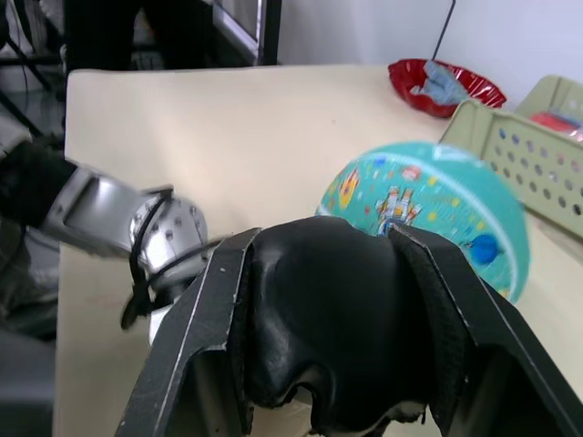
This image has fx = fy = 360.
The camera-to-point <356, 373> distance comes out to 6.3 cm.
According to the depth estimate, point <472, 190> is 23.4 cm from the camera.
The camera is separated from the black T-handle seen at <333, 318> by 6.7 cm.
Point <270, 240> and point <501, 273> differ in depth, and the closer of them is point <270, 240>.
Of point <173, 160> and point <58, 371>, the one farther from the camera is point <173, 160>.
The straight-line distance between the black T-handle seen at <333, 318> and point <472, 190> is 20.3 cm.
